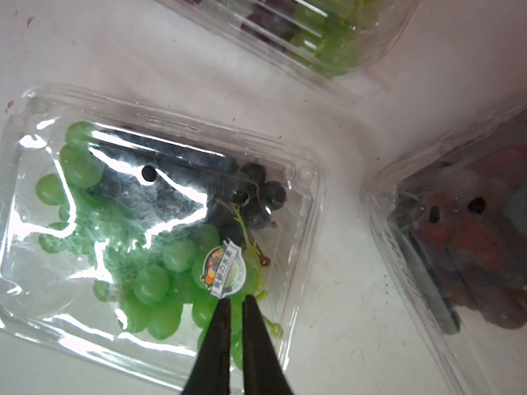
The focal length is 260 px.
I need to point straight at the purple-grape box at pixel (521, 233). How much left/right, how much up/down? A rough figure will do.
Answer:
Move the gripper 13 centimetres right and 1 centimetre up.
The purple-grape box at pixel (521, 233): still ahead of the fingertips after they advance 5 centimetres in the direction they face? True or false?
Answer:
False.
By how much, and which way, is the round sticker at pixel (222, 268) off to the side of the gripper? A rough figure will do.
Answer:
About 1 centimetre left.
From the tips of the fingers, how far forward along the approach axis is the round sticker at pixel (222, 268)? A rough figure will do.
Answer:
4 centimetres in the pointing direction.
